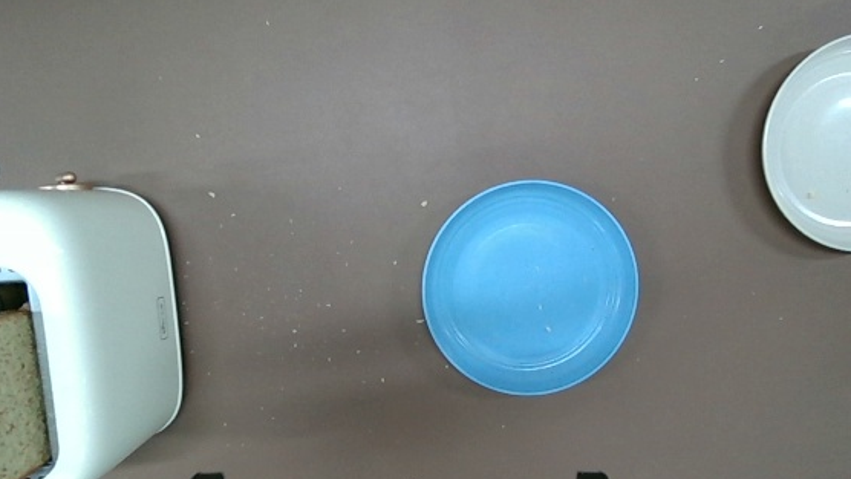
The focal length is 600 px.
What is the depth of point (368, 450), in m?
0.578
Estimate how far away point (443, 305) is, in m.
0.551
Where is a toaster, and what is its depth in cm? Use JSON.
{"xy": [69, 247], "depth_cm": 39.7}
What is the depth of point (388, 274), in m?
0.560
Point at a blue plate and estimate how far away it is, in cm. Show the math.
Pixel: (531, 273)
Edge pixels: (423, 287), (637, 287)
Size in the image = 637 - 423 = 214 px
Actual size: about 19.8 cm
Depth = focal length * actual size / size in the image = 600 * 19.8 / 214 = 55.5 cm
